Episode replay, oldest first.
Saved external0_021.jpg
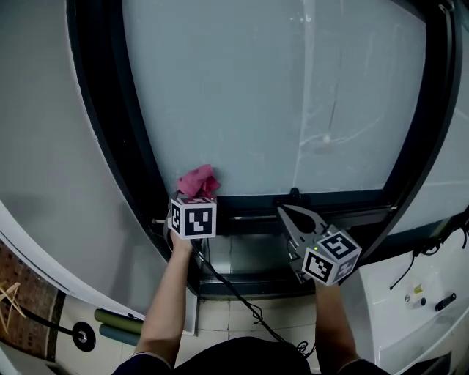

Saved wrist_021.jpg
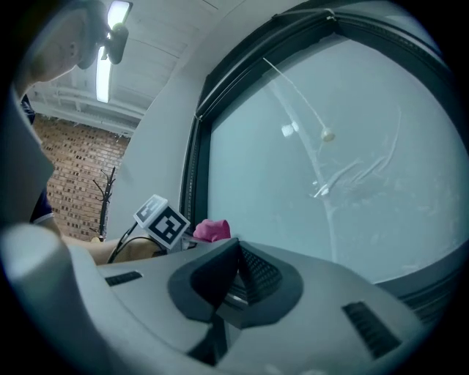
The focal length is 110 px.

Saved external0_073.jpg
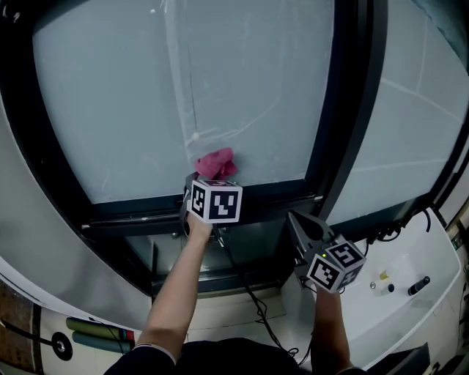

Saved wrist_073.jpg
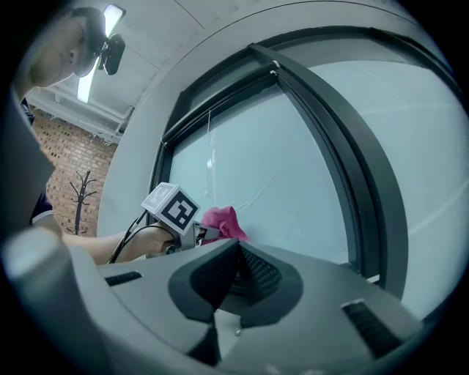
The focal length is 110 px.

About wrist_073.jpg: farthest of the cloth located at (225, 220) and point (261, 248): the cloth located at (225, 220)
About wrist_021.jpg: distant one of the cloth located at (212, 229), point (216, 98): point (216, 98)
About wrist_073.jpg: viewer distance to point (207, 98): 48 cm
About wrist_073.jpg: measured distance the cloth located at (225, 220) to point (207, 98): 60 cm
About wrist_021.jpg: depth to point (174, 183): 46 cm
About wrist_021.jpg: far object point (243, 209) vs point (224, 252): point (243, 209)
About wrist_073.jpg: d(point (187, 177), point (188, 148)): 19 cm
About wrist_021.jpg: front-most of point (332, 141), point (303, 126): point (332, 141)
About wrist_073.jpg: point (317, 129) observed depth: 23 cm
